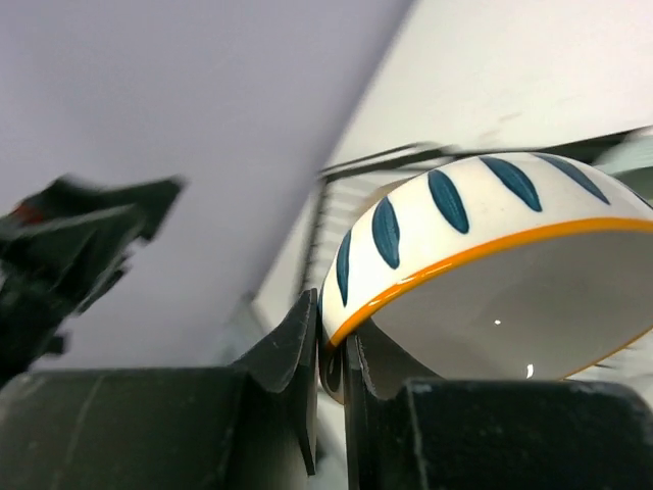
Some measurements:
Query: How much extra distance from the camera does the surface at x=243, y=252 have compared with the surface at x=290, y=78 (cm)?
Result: 12.3
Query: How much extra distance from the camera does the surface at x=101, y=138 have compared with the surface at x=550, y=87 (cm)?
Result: 12.7
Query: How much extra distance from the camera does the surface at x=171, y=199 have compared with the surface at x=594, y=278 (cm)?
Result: 23.4
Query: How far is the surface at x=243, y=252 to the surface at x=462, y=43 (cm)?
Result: 53.1
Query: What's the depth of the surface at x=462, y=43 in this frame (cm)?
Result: 58.8
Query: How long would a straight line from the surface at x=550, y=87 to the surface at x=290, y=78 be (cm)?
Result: 40.8
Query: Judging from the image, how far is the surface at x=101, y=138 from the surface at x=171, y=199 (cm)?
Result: 31.6
